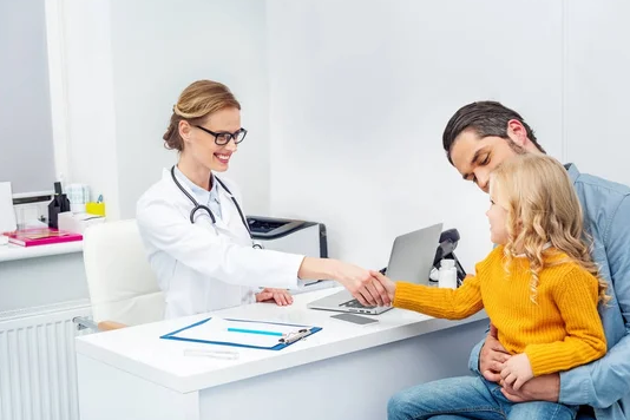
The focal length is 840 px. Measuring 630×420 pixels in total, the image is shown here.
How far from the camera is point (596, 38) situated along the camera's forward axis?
7.27 feet

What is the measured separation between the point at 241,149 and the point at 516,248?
7.24 feet

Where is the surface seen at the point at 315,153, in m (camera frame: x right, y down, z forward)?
(0.00, -0.21, 3.20)

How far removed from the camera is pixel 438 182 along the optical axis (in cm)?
271

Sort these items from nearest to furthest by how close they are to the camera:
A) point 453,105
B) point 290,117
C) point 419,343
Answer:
point 419,343 → point 453,105 → point 290,117

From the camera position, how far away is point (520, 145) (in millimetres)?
1901

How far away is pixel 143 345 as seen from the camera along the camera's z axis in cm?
186

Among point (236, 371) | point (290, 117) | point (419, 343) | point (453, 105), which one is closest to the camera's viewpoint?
point (236, 371)

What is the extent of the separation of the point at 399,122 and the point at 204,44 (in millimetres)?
1207

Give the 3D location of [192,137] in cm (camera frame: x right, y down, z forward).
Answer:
(-34, -20, 234)

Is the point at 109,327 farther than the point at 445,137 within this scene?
Yes

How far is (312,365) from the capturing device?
6.09 feet

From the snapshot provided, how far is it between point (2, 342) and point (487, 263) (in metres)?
2.02

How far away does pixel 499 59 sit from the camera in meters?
2.48

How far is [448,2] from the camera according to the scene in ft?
8.59

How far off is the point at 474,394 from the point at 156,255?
98 cm

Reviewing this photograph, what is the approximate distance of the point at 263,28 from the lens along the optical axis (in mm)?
3845

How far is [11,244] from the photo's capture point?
3243mm

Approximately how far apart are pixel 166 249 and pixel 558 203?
1.04 metres

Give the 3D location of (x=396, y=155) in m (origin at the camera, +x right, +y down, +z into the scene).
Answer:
(0.28, -0.19, 2.84)

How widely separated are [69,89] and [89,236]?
1508mm

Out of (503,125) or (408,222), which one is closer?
(503,125)

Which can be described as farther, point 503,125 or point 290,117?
point 290,117
